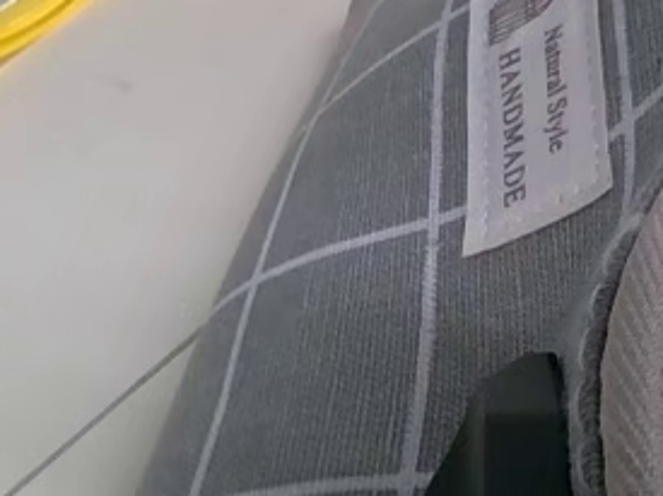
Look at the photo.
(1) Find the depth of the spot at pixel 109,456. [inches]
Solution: I'd estimate 7.3 inches.
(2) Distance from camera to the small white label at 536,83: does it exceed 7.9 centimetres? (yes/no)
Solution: Yes
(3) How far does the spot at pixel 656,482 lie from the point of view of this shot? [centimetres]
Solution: 6.3 centimetres.
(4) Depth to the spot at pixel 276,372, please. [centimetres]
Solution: 14.3 centimetres or so.
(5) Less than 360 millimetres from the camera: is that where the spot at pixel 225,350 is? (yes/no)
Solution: Yes
